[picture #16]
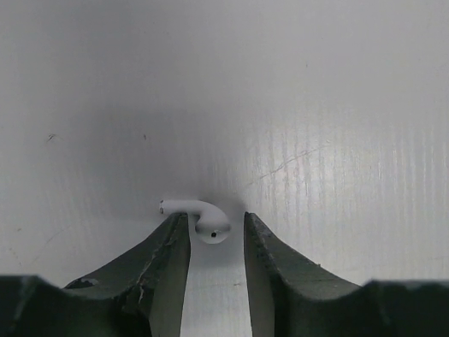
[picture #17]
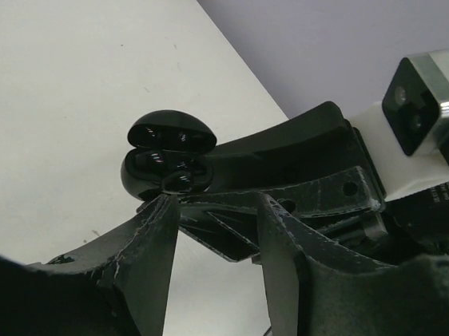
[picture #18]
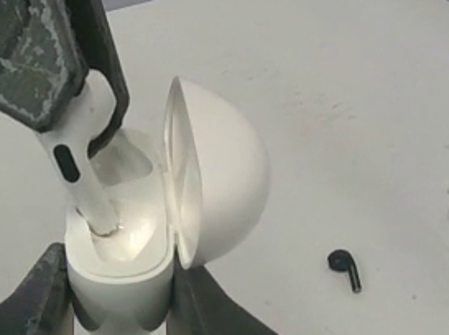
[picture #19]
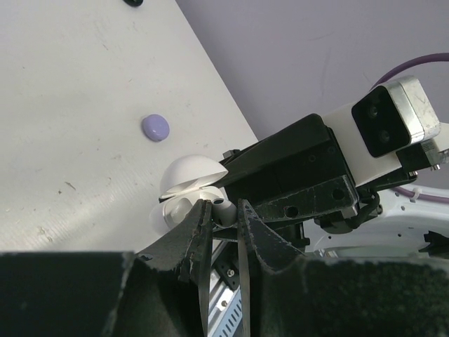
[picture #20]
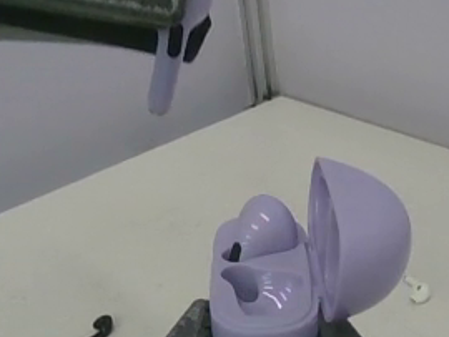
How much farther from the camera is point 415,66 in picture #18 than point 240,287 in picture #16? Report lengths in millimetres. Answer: 498 millimetres.
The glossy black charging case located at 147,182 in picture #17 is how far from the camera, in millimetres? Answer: 160 millimetres.
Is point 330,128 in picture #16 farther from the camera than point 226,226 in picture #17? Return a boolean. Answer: False
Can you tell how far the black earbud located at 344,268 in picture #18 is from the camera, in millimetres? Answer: 455 millimetres.
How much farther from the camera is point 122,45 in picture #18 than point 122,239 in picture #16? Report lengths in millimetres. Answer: 519 millimetres.
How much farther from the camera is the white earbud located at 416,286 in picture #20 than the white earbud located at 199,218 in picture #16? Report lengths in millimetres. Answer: 332 millimetres.
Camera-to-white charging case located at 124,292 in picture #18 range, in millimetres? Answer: 112 millimetres.
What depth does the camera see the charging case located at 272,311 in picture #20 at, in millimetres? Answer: 117 millimetres.
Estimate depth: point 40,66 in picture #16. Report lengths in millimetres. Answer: 136 millimetres.
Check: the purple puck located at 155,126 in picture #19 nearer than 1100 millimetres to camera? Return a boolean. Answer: True
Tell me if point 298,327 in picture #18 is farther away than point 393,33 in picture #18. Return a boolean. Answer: False
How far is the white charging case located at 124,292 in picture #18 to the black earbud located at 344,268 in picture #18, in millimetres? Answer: 360 millimetres.
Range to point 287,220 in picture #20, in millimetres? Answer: 135 millimetres.
